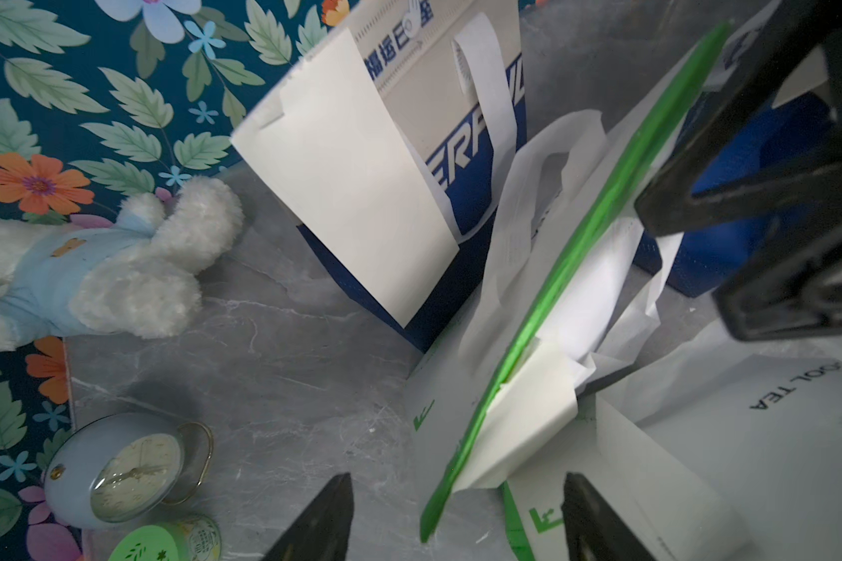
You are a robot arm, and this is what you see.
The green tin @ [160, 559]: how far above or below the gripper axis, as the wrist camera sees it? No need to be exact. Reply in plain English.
Go 23 centimetres down.
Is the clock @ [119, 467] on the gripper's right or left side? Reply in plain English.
The answer is left.
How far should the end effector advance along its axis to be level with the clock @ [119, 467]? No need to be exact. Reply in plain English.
Roughly 14 centimetres.
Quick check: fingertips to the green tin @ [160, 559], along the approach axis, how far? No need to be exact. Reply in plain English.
10 centimetres from the fingertips.
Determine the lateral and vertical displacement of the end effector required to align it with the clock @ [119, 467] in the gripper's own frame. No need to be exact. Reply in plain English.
It's 30 centimetres left and 16 centimetres down in the gripper's frame.
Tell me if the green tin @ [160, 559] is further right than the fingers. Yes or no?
no
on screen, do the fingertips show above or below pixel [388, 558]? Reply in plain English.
The fingertips appear above pixel [388, 558] in the picture.
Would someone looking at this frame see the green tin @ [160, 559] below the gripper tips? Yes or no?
Yes.
